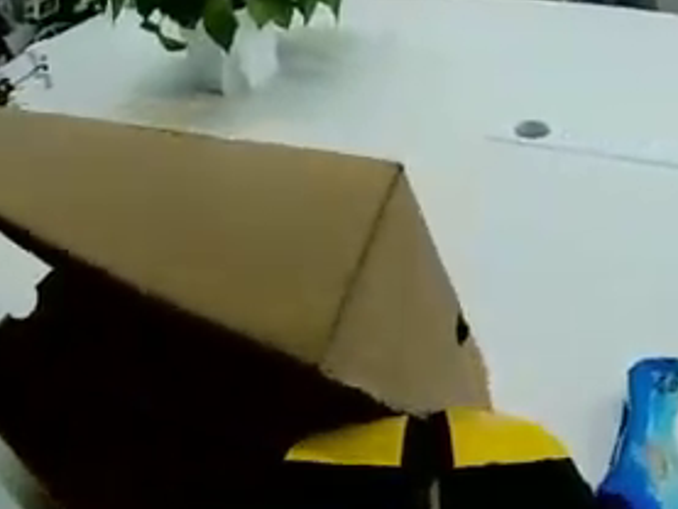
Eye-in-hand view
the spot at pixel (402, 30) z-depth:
86 centimetres
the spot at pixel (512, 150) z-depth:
51 centimetres
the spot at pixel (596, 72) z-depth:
63 centimetres
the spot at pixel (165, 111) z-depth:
75 centimetres
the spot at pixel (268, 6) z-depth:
63 centimetres
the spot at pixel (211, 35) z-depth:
60 centimetres
